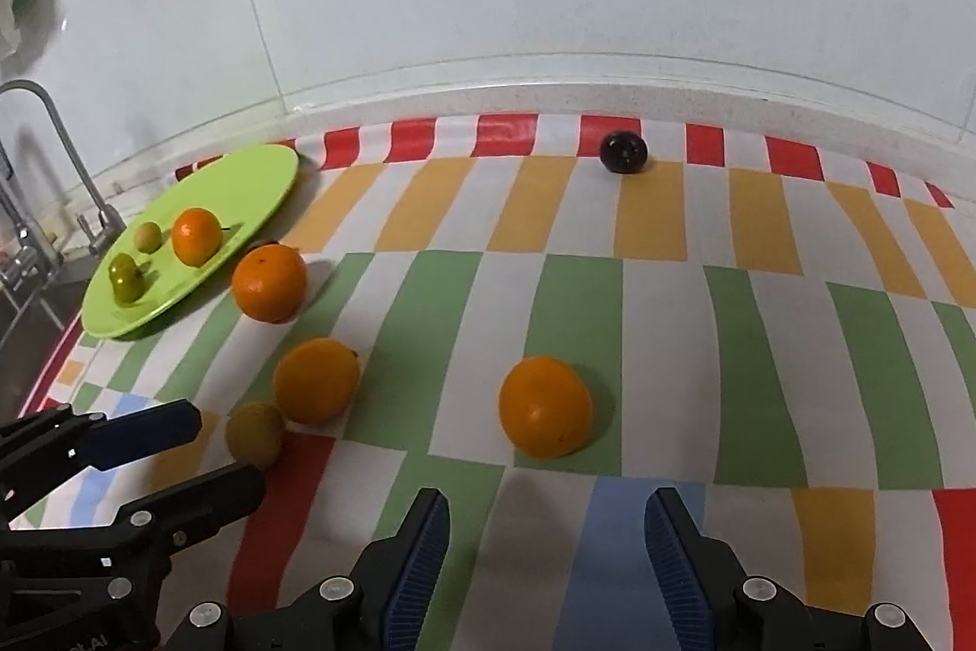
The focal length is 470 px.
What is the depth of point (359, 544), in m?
0.145
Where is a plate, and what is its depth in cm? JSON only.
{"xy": [241, 186], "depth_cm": 30.4}
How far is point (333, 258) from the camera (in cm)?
24.5
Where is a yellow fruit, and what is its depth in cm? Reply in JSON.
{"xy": [254, 427], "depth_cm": 15.4}
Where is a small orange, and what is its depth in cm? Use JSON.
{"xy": [546, 410], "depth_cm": 14.6}
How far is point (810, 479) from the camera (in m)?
0.148
